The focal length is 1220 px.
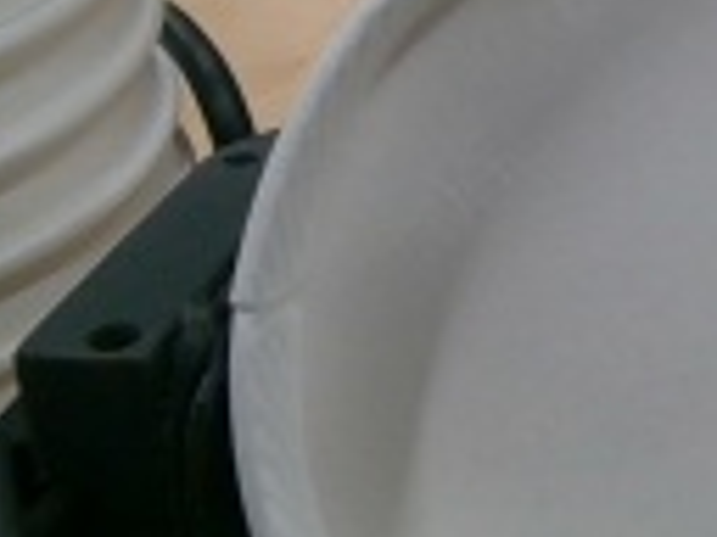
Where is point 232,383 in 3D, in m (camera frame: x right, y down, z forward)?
(-0.007, 0.007, 0.079)

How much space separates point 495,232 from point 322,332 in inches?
0.49

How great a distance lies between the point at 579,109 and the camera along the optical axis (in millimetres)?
77

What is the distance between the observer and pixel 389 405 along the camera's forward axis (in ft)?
0.26

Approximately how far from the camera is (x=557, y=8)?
7.6cm

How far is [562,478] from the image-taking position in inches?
3.04

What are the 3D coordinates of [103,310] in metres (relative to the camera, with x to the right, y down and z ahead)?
(-0.015, 0.002, 0.083)

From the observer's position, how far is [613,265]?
0.252 feet

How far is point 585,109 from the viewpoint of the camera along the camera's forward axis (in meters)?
0.08

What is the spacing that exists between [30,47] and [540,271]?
0.09 meters

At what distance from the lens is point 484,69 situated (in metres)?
0.08

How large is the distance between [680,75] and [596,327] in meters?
0.02

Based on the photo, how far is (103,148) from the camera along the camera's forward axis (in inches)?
6.74

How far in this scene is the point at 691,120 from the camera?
7.5 cm

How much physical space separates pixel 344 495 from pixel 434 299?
0.01 m

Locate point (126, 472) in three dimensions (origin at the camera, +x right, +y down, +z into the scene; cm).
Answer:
(-1.3, 1.2, 8.0)
